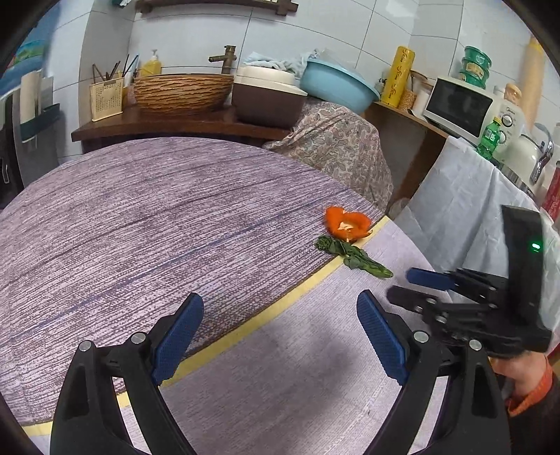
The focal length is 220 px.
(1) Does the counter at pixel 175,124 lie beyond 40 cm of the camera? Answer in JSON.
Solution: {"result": true}
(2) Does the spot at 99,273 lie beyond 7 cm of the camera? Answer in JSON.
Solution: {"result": true}
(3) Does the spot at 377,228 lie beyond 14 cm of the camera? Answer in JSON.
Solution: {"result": true}
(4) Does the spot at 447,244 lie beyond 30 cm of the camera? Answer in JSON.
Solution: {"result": true}
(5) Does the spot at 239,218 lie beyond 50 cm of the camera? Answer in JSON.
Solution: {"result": false}
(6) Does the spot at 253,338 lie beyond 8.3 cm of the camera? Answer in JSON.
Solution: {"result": true}
